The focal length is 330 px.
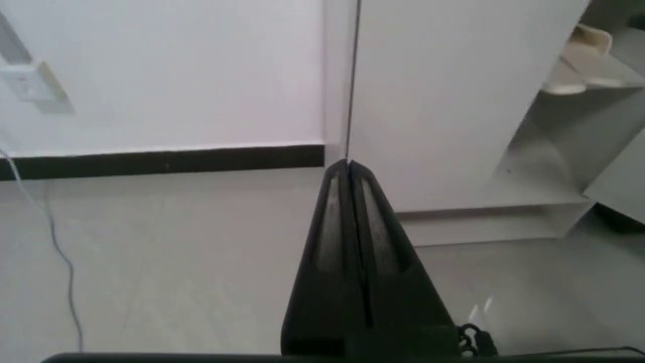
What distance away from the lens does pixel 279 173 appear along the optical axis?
2.406ft

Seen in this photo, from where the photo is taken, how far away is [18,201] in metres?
0.678

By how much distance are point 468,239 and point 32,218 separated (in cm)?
86.7

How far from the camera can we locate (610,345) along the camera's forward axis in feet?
1.738

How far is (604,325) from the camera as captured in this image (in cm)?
54.9

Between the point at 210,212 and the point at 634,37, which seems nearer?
the point at 634,37

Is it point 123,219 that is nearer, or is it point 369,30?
point 369,30

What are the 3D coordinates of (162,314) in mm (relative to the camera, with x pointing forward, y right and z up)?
(538, -259, -212)

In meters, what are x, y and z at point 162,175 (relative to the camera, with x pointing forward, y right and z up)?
(0.723, -0.347, 0.021)

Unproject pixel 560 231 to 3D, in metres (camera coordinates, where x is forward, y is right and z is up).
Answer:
(0.647, 0.480, -0.092)

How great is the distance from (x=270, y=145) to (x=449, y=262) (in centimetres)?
42.7

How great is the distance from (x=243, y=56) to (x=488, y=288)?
0.596 m

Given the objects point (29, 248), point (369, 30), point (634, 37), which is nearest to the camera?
point (369, 30)

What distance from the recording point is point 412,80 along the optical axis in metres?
0.363

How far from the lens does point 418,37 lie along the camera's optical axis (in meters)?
0.329

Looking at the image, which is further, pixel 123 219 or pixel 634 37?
pixel 123 219

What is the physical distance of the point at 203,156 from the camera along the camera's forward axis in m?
0.699

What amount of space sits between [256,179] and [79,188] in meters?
0.377

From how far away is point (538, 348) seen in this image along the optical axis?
0.521m

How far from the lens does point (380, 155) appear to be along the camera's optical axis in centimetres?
44.0

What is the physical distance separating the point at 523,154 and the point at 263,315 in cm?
54.7

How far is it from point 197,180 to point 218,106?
18.2cm

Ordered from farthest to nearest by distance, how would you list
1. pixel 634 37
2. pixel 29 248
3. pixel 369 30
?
pixel 29 248, pixel 634 37, pixel 369 30
